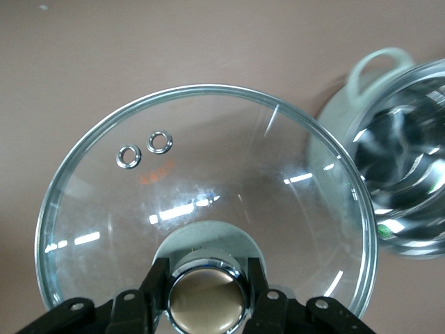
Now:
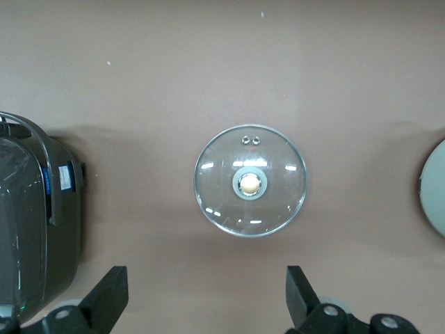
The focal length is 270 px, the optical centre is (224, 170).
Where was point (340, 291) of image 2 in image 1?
hidden
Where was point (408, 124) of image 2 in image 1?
[286, 97]
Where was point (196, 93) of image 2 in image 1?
[15, 143]
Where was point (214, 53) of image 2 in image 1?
[11, 85]
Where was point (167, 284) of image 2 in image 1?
out of view
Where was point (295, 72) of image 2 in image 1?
[122, 77]
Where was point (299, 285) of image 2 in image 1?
on the gripper
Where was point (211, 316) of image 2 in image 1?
out of view
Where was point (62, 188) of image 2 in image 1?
out of view
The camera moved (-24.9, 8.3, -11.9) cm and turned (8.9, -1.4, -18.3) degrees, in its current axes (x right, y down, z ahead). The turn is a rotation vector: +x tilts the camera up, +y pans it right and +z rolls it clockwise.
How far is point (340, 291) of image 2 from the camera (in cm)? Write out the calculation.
Match in image 1: hidden, so can't triangulate
Depth ≈ 58.3 cm
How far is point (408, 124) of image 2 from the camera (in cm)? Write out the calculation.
Match in image 1: (286, 97)
Lens distortion: small
Without the rotation = (286, 97) rotated by (-8.9, 1.4, 18.3) degrees = (304, 163)
Shift in x = 304 - 408 = -104 px
Pixels from centre = 304 - 224 = 80 px
Depth = (focal length * move right - pixels from centre * move ahead) / shift = (270 * (-24.9) - 80 * (-11.9)) / (-104) = (-6723 - (-952)) / (-104) = -5771 / (-104) = 55.5 cm
